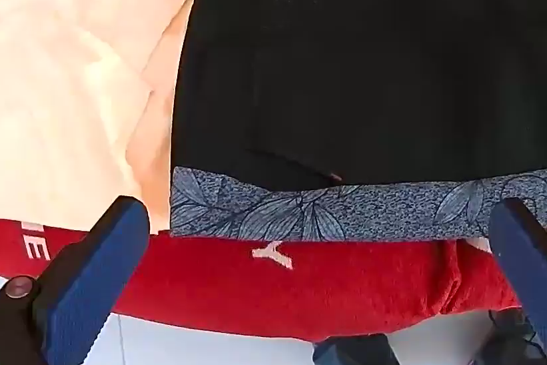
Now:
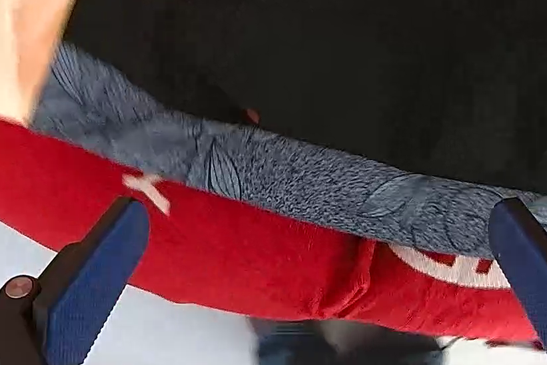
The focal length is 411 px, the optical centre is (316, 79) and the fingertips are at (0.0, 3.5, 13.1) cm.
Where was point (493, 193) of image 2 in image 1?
[532, 176]
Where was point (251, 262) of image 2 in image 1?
[362, 287]
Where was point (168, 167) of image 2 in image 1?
[285, 232]
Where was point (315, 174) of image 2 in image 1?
[393, 205]
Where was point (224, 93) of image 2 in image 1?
[309, 167]
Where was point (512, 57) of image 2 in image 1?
[514, 67]
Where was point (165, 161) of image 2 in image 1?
[282, 229]
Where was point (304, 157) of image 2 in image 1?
[382, 195]
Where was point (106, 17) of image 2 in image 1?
[203, 138]
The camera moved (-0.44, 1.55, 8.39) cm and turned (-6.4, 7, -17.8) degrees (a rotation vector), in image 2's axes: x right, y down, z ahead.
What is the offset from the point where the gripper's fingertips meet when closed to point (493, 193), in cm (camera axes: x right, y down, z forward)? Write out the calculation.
In image 1: (532, 176)
Lens distortion: too large to triangulate
Estimated depth: about 26.2 cm
Right of the camera: about 12.4 cm
Down from the camera: about 8.0 cm
From the fingertips = (right, down, depth) - fingertips = (12.4, 8.0, 26.2) - (0.0, 3.5, 13.1) = (12.4, 4.5, 13.1) cm
Between the fingers? no
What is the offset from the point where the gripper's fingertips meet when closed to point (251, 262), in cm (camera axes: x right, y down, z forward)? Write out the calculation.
In image 1: (362, 287)
Lens distortion: too large to triangulate
Estimated depth: about 27.1 cm
Right of the camera: about -4.7 cm
Down from the camera: about 13.1 cm
From the fingertips = (right, down, depth) - fingertips = (-4.7, 13.1, 27.1) - (0.0, 3.5, 13.1) = (-4.7, 9.6, 14.0) cm
Between the fingers? no
